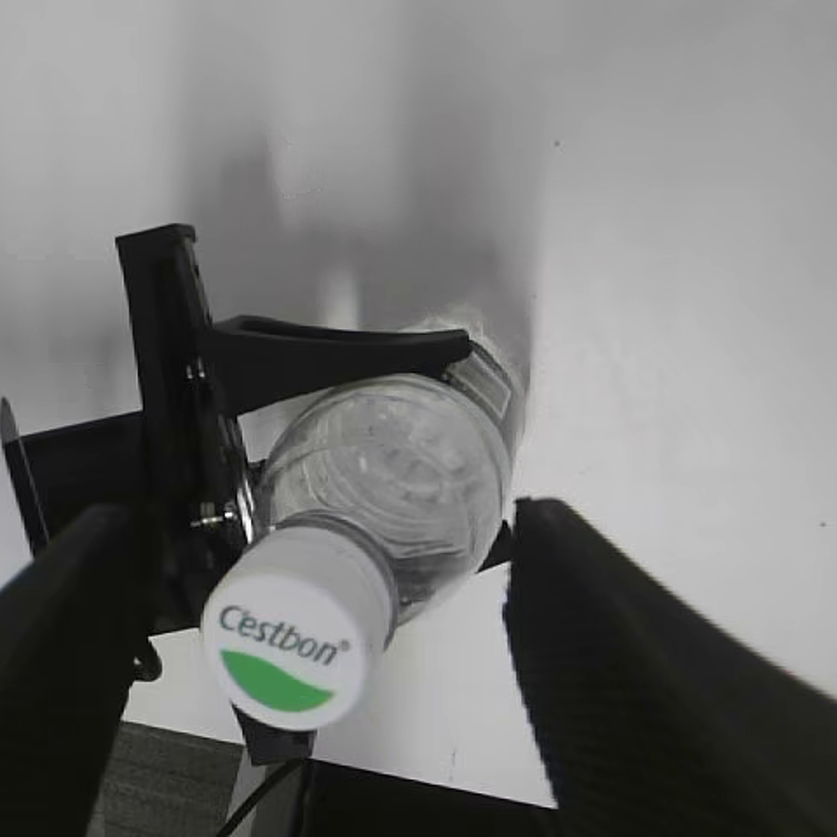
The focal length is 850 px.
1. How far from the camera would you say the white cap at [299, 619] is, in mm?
153 millimetres.
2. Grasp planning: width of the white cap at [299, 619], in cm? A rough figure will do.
3 centimetres.
